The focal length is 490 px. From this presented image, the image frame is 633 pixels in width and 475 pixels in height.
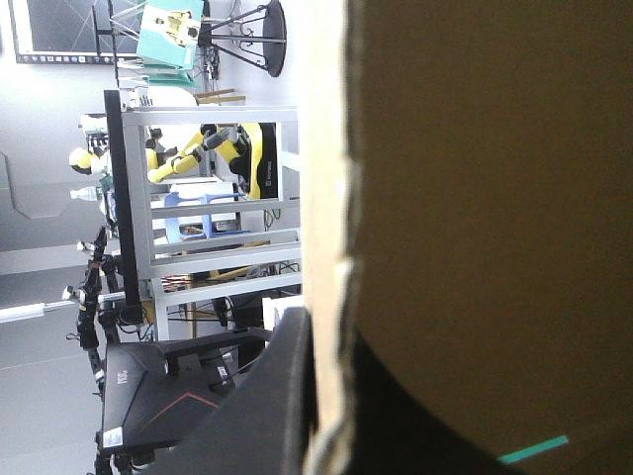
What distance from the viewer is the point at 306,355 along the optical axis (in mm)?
93

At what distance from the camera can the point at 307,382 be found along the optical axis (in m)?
0.089

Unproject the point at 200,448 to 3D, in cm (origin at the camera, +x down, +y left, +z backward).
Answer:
(3.0, 1.4, -6.4)

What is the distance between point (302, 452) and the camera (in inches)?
2.52

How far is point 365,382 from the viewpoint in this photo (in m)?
0.081

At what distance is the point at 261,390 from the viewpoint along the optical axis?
0.080m

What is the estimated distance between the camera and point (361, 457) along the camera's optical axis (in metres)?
0.061

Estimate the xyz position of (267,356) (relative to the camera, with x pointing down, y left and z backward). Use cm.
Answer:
(2.7, 0.8, -9.1)

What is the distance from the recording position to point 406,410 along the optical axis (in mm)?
73

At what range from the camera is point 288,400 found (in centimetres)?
7.6

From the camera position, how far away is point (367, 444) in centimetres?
6.4
